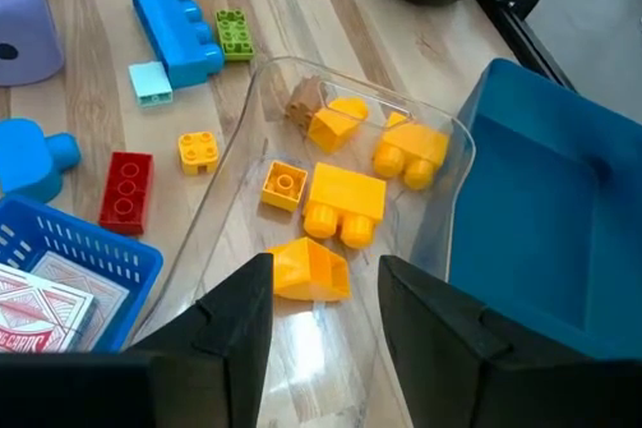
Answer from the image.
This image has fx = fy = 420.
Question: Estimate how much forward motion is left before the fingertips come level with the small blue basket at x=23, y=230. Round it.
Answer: approx. 16 centimeters

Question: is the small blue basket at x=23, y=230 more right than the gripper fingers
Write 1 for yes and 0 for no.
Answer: 0

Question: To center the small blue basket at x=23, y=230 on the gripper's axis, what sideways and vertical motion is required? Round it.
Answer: left by 19 centimeters and down by 6 centimeters

